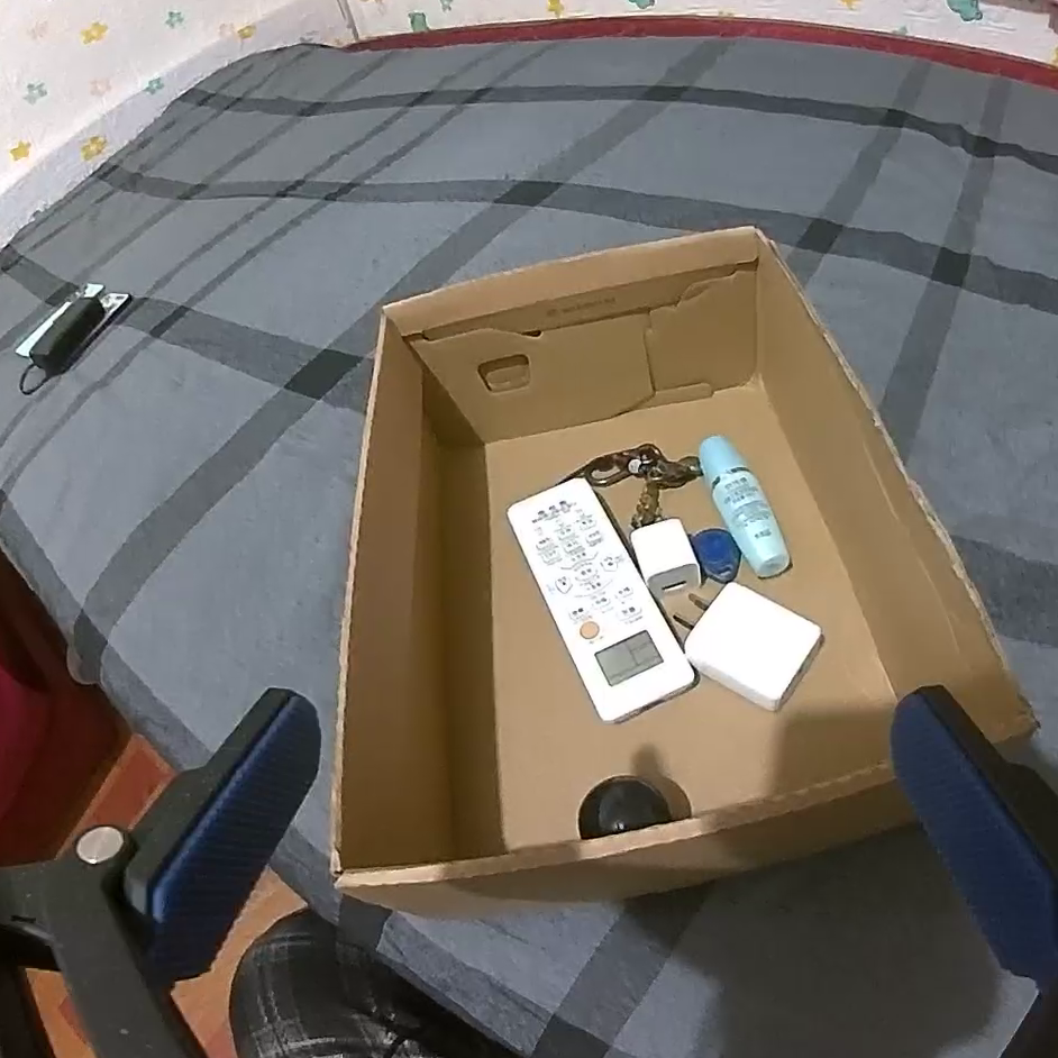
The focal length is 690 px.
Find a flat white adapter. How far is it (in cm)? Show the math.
Pixel: (755, 647)
Opposite edges: (701, 616), (801, 673)
Size in the image = √((801 - 701)² + (673 - 616)²) = 115 px
Real size ≈ 5.2 cm
Depth = focal length × real size / size in the image = 690 × 5.2 / 115 = 31.2 cm
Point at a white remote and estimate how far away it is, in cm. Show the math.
Pixel: (595, 602)
Opposite edges: (553, 619), (641, 578)
Size in the image = √((641 - 553)² + (619 - 578)²) = 97 px
Real size ≈ 4.8 cm
Depth = focal length × real size / size in the image = 690 × 4.8 / 97 = 34.1 cm
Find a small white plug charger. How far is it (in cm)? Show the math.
Pixel: (668, 565)
Opposite edges: (654, 523), (676, 589)
Size in the image = √((676 - 654)² + (589 - 523)²) = 70 px
Real size ≈ 3.5 cm
Depth = focal length × real size / size in the image = 690 × 3.5 / 70 = 34.5 cm
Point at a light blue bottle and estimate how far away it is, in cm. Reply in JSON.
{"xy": [744, 507], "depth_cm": 34.8}
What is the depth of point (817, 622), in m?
0.327
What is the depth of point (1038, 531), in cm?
33.0
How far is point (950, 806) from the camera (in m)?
0.088
